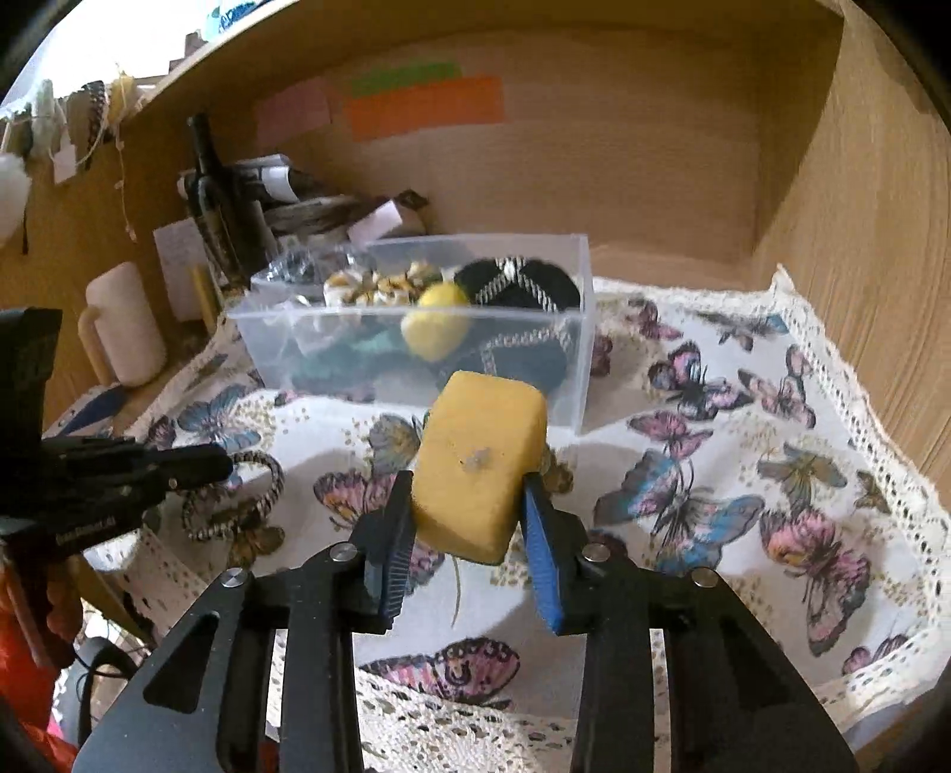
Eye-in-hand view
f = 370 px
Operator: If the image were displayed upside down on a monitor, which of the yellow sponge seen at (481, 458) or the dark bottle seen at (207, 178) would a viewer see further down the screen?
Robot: the dark bottle
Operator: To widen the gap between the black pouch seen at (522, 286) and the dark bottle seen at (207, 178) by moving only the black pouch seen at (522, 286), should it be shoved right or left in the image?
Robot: right
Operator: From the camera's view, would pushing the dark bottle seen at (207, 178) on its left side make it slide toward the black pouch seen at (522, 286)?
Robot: yes
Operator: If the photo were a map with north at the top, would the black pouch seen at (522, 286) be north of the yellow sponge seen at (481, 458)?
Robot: yes
